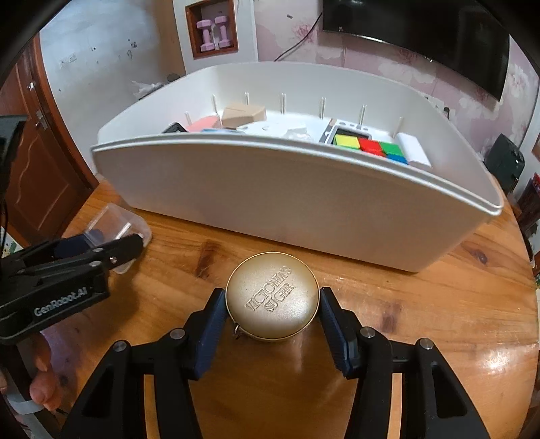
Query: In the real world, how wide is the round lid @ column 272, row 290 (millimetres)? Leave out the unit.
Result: 50
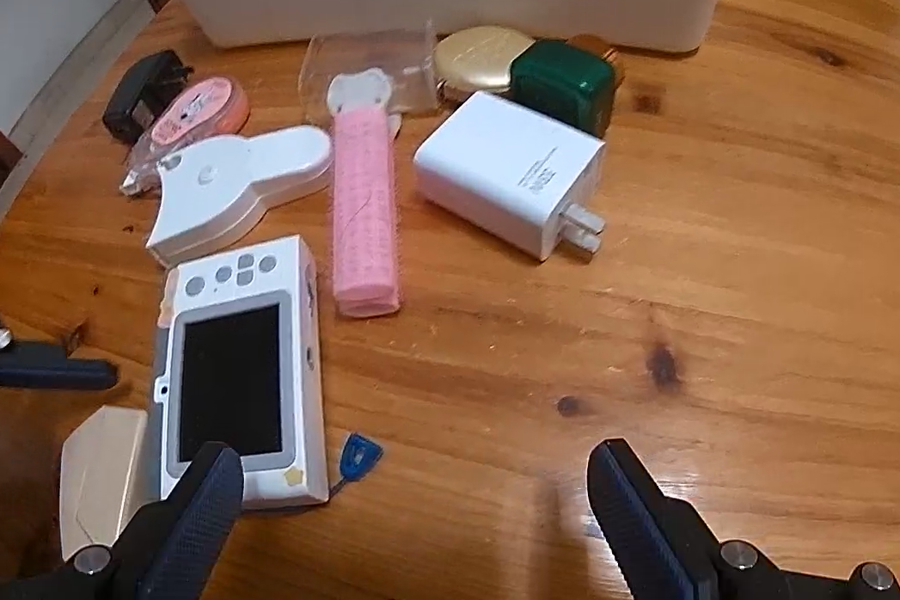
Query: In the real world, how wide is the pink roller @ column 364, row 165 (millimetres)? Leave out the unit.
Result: 22
